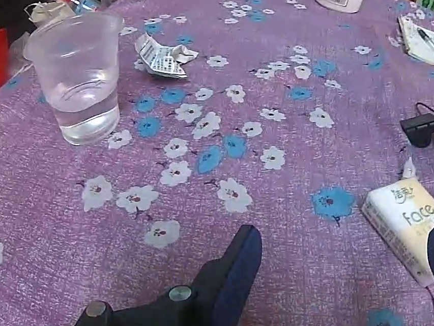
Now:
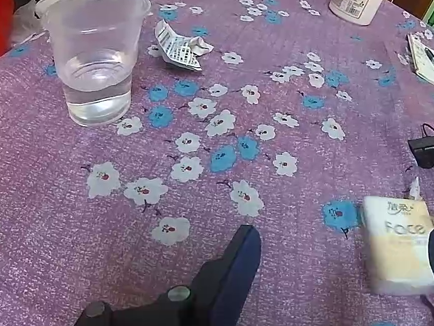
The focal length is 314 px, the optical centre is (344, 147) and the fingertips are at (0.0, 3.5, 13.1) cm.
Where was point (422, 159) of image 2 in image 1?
[415, 138]
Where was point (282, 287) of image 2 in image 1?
[273, 279]
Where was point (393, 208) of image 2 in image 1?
[398, 196]
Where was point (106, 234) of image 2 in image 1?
[101, 243]
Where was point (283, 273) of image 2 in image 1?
[273, 265]
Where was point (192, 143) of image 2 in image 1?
[179, 148]
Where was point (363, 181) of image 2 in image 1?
[354, 166]
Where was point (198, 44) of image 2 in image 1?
[182, 52]
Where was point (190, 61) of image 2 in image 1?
[174, 69]
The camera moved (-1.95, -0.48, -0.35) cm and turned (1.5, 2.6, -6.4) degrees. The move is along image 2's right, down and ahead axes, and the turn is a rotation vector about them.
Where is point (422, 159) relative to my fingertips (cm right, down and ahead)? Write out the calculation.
Match in image 1: (415, 138)
Lens distortion: small
With the camera's turn undone = (415, 138) rotated by (-1.5, -2.6, 6.4) degrees = (400, 153)
Shift in x = 400 - 422 = -22 px
Pixels from centre = 400 - 344 = 56 px
Depth = (focal length × move right - pixels from centre × move ahead) / shift = (314 × (-1.95) - 56 × (-0.35)) / (-22) = (-612.3 - (-19.6)) / (-22) = -592.7 / (-22) = 26.9 cm
Right of the camera = (x - centre x) × depth / focal length = (422 - 344) × 26.9 / 314 = 6.7 cm
Down from the camera = (y - centre y) × depth / focal length = (159 - 147) × 26.9 / 314 = 1.0 cm
From the fingertips = (right, down, depth) - fingertips = (6.7, 1.0, 26.9) - (0.0, 3.5, 13.1) = (6.7, -2.5, 13.8) cm
If I closed now, would that point be between the fingertips? no
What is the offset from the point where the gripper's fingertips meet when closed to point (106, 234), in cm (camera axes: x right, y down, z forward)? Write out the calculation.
Match in image 1: (101, 243)
Lens distortion: too large to triangulate
Depth ≈ 12.2 cm
Right of the camera ≈ -12.2 cm
Down from the camera ≈ 4.5 cm
From the fingertips = (right, down, depth) - fingertips = (-12.2, 4.5, 12.2) - (0.0, 3.5, 13.1) = (-12.2, 1.0, -0.9) cm
If I closed now, would that point be between the fingertips? no
